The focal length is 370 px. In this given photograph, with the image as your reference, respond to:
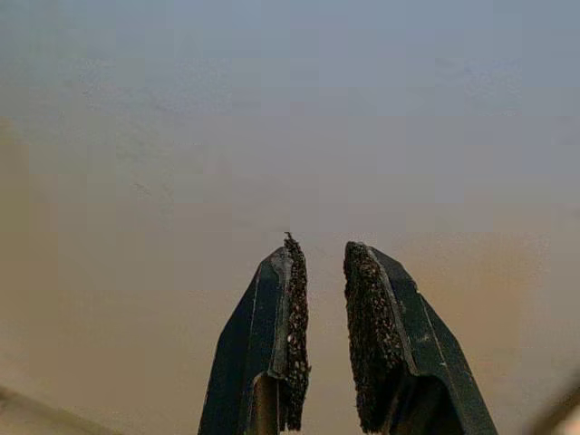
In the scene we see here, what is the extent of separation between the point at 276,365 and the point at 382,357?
2.2 cm

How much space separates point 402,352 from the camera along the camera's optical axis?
0.071m

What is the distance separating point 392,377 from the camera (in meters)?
0.072

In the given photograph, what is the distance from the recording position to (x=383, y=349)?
7.4cm

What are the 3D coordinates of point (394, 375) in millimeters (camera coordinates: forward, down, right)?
(71, 31, 21)

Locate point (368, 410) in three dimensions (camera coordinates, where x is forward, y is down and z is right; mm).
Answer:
(77, 41, 17)

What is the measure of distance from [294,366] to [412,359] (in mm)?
22

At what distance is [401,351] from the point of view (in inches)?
2.79

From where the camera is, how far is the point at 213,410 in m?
0.066

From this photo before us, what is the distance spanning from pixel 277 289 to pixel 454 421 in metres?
0.042

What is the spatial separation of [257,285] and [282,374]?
2.4cm

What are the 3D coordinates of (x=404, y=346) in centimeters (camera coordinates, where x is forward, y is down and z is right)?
(7.2, 2.6, 2.3)

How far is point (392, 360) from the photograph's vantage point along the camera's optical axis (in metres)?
0.071

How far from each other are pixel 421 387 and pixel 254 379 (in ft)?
0.103

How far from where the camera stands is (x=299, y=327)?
0.076m

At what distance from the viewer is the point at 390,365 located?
0.072m

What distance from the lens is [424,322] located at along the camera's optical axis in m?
0.075
